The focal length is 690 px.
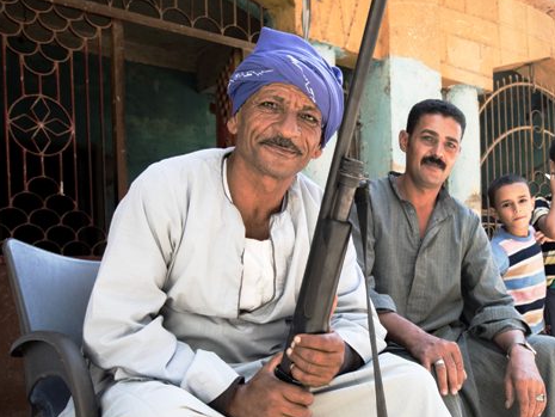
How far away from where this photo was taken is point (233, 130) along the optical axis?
2119mm

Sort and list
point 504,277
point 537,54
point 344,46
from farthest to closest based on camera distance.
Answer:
point 537,54
point 344,46
point 504,277

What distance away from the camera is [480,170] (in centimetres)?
574

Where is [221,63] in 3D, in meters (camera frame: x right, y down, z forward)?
(-0.50, -1.37, 7.05)

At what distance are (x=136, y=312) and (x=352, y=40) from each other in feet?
11.3

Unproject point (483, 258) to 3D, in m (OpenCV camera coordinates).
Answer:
(0.75, 0.18, 2.44)

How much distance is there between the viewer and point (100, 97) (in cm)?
431

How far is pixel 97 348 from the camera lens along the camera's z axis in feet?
5.39

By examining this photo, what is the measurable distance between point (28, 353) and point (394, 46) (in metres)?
3.77

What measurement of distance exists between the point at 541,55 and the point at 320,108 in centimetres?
508

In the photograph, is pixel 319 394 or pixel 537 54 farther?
pixel 537 54

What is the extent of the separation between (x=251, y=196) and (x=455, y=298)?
944 mm

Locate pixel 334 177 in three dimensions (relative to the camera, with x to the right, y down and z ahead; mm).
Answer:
(118, -62, 1413)

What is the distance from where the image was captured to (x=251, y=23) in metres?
4.89

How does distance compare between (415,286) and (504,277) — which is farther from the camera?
(504,277)

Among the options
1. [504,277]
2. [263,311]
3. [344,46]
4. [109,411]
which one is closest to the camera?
[109,411]

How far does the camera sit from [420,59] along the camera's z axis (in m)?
5.15

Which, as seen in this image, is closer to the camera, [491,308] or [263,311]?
[263,311]

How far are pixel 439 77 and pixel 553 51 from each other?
6.11 ft

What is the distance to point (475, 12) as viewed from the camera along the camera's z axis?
18.6 feet

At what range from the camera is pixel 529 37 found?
6196 millimetres

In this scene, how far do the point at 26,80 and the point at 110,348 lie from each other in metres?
5.99

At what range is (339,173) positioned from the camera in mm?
1410
